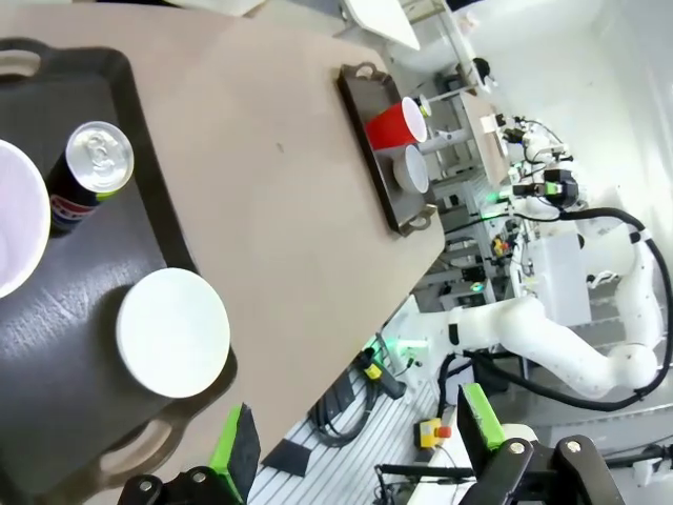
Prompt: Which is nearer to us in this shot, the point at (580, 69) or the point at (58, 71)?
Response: point at (58, 71)

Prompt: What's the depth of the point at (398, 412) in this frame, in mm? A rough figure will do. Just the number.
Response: 951

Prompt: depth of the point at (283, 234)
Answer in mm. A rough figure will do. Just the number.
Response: 525

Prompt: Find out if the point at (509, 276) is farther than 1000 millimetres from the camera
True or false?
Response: true

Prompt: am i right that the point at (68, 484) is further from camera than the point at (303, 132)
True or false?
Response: false

